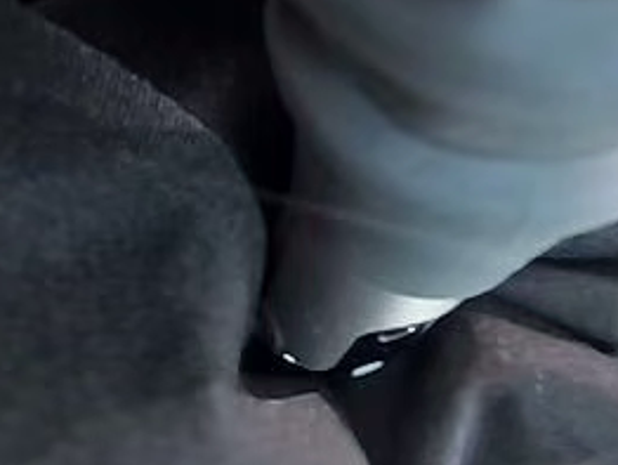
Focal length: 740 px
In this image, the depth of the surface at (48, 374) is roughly 7.1 centimetres.
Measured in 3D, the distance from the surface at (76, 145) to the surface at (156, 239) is 1.4 centimetres.
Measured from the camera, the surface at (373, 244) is 8.7 centimetres away.
